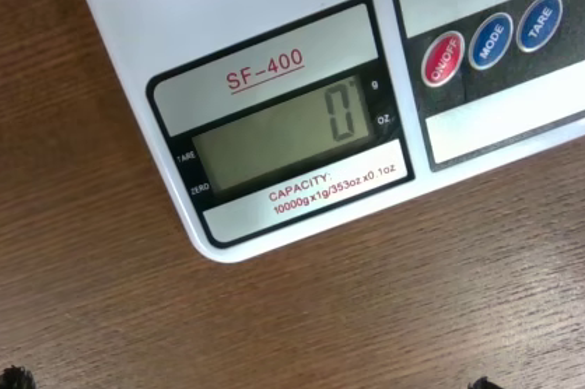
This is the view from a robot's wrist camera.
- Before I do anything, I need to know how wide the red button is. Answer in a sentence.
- The width across the red button works out to 0.4 inches.
